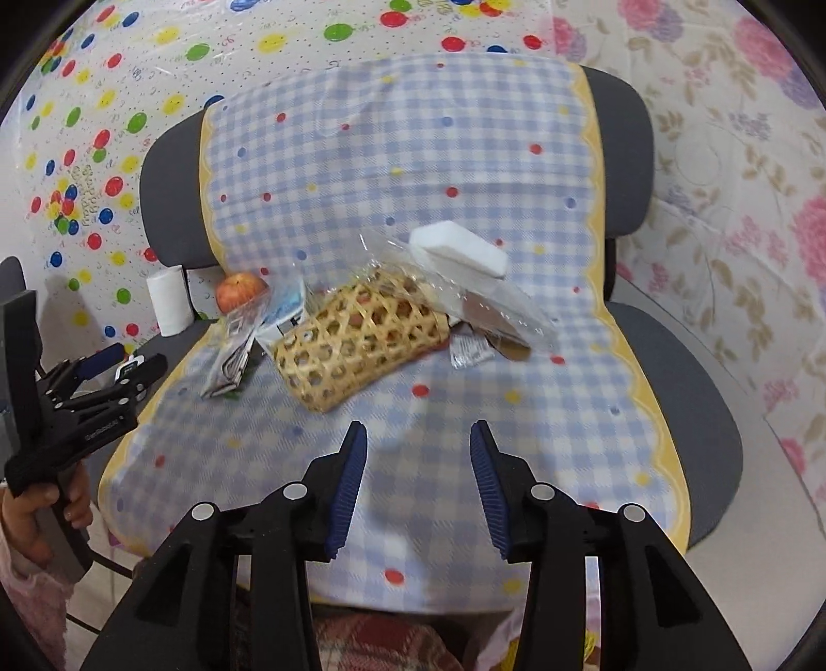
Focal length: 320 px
[request] Of the two ends of the x-interval covering the white foam block at pixel (451,241) and the white paper roll, which, right or left, is set by the white paper roll?
[reply] Left
[request] If the image were wrongly displayed as its mirror image, which way would one look from the white paper roll to find the white foam block at pixel (451,241), left or right?
[reply] Left
